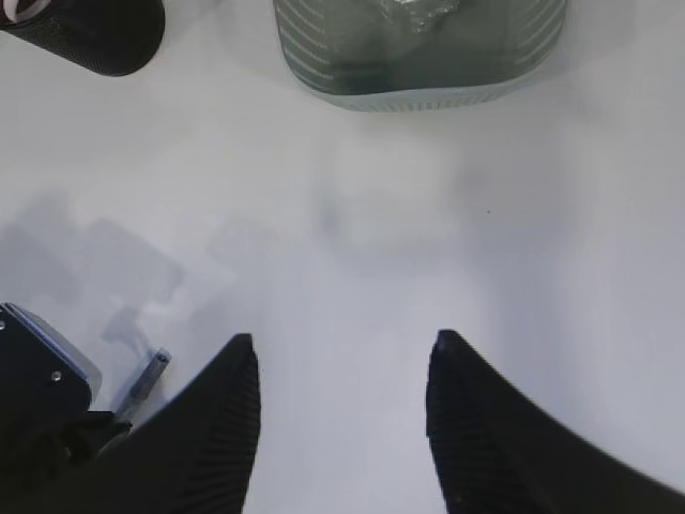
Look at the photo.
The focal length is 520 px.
the pale green woven basket near (x=360, y=61) lateral offset from the jaws (centimeters) ... right by 2.0
fingers-to-pale green woven basket near (x=360, y=61) vertical offset, gripper frame (centimeters) ... up by 3.2
